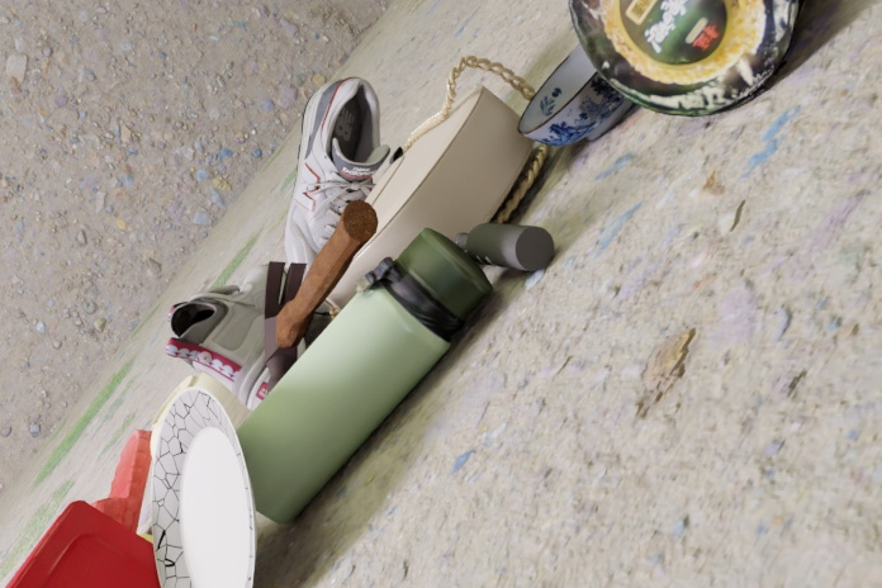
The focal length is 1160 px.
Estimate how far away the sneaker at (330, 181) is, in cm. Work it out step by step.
Edge pixels: (339, 80), (309, 264)
Physical size across the line of sight ≈ 18.0 cm
Size in the image = sqrt((339 - 309)^2 + (264 - 80)^2) = 186 px
Depth = focal length * physical size / size in the image = 1160 * 18.0 / 186 = 112.3 cm
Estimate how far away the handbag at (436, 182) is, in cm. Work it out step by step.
Edge pixels: (511, 70), (338, 307)
Physical size across the line of sight ≈ 24.6 cm
Size in the image = sqrt((511 - 338)^2 + (307 - 70)^2) = 293 px
Depth = focal length * physical size / size in the image = 1160 * 24.6 / 293 = 97.4 cm
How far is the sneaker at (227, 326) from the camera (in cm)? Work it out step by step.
Edge pixels: (287, 263), (248, 407)
Physical size across the line of sight ≈ 14.8 cm
Size in the image = sqrt((287 - 248)^2 + (407 - 263)^2) = 149 px
Depth = focal length * physical size / size in the image = 1160 * 14.8 / 149 = 115.2 cm
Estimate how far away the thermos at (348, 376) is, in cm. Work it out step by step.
Edge pixels: (466, 252), (252, 498)
Physical size across the line of sight ≈ 23.2 cm
Size in the image = sqrt((466 - 252)^2 + (498 - 252)^2) = 326 px
Depth = focal length * physical size / size in the image = 1160 * 23.2 / 326 = 82.6 cm
